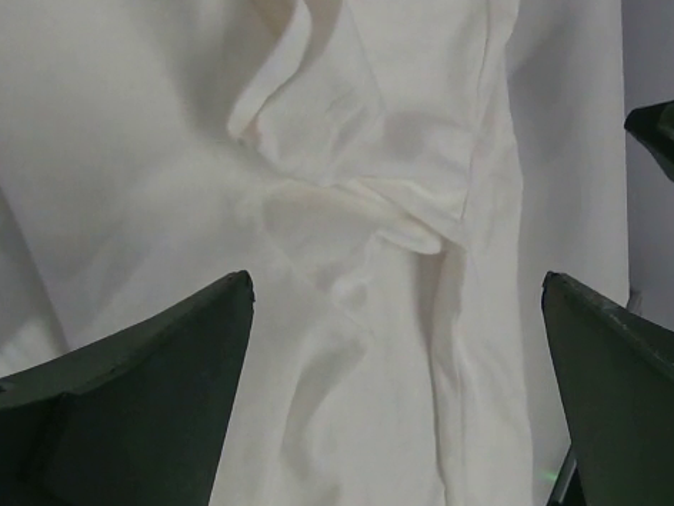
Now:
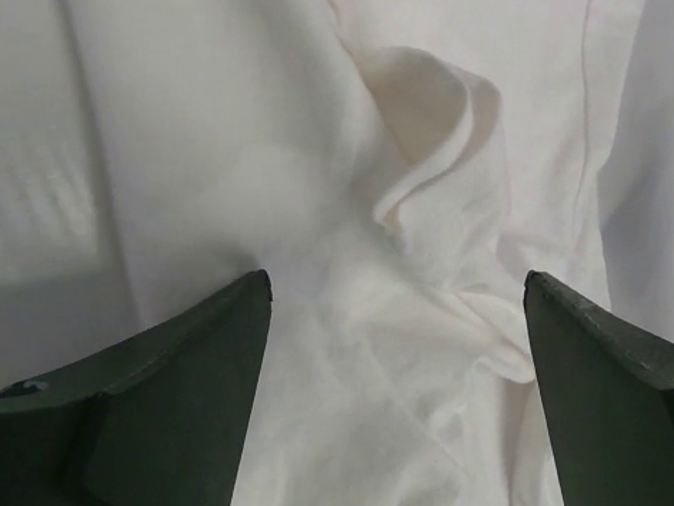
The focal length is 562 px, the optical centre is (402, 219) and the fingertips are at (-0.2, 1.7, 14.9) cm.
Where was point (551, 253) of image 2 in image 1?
[456, 133]
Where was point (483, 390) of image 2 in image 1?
[389, 262]
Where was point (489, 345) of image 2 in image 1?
[390, 220]
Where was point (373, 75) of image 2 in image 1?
out of view
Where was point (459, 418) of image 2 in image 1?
[362, 287]
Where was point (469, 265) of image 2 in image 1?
[346, 162]
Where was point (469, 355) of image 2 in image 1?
[367, 230]
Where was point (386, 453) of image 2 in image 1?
[288, 323]
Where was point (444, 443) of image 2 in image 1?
[348, 310]
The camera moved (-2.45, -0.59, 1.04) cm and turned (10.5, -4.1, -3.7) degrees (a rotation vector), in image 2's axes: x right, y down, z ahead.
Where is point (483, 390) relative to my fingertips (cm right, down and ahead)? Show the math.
In image 1: (389, 262)
Lens distortion: small
Corrected for the turn = (389, 262) rotated by (-10.5, 4.1, 3.7) degrees = (423, 369)
Disparity in x = 423 - 483 = -60 px
Pixels from centre = 423 - 402 = 21 px
Depth = (focal length × move right - pixels from centre × move ahead) / disparity = (562 × (-2.45) - 21 × 1.04) / (-60) = (-1376.9 - 21.84) / (-60) = -1398.74 / (-60) = 23.3 cm
Right of the camera = (x - centre x) × depth / focal length = (483 - 402) × 23.3 / 562 = 3.4 cm
Down from the camera = (y - centre y) × depth / focal length = (390 - 219) × 23.3 / 562 = 7.1 cm
From the fingertips = (right, down, depth) - fingertips = (3.4, 7.1, 23.3) - (-0.2, 1.7, 14.9) = (3.6, 5.4, 8.4) cm
Between the fingers? no
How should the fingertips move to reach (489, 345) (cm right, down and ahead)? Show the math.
In image 1: (390, 220)
Lens distortion: small
Corrected for the turn = (390, 220) rotated by (-10.5, 4.1, 3.7) degrees = (427, 325)
Disparity in x = 427 - 489 = -62 px
Pixels from centre = 427 - 402 = 25 px
Depth = (focal length × move right - pixels from centre × move ahead) / disparity = (562 × (-2.45) - 25 × 1.04) / (-62) = (-1376.9 - 26) / (-62) = -1402.9 / (-62) = 22.6 cm
Right of the camera = (x - centre x) × depth / focal length = (489 - 402) × 22.6 / 562 = 3.5 cm
Down from the camera = (y - centre y) × depth / focal length = (345 - 219) × 22.6 / 562 = 5.1 cm
From the fingertips = (right, down, depth) - fingertips = (3.5, 5.1, 22.6) - (-0.2, 1.7, 14.9) = (3.7, 3.4, 7.7) cm
Between the fingers? no
